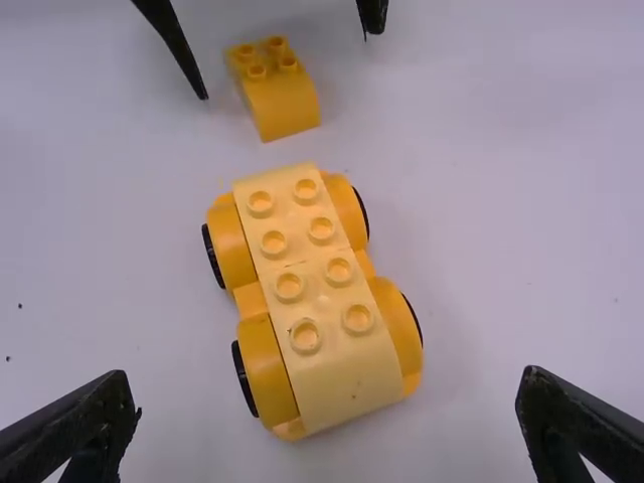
Please report the distance between the lens and point column 264, row 447. (Unit: mm) Just the number.
Answer: 135
Where along the depth axis is point column 505, row 140, counting from the camera in mm? Just the number.
Answer: 205
How far is point column 11, row 261 to point column 553, row 35 in mm? Just the number.
Answer: 322
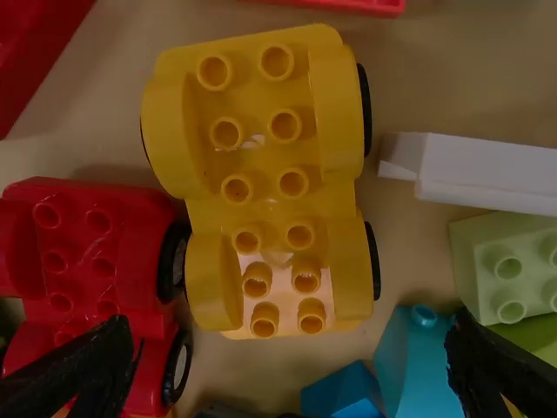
Please report the distance between the lens and point column 536, row 319. (Unit: mm) Just the number.
Answer: 113
Where along the depth axis is point column 305, row 389, counting from the camera in mm? Just the number.
Answer: 154
How far is point column 497, row 85 to point column 91, row 119 in mm? Just the number.
Answer: 137
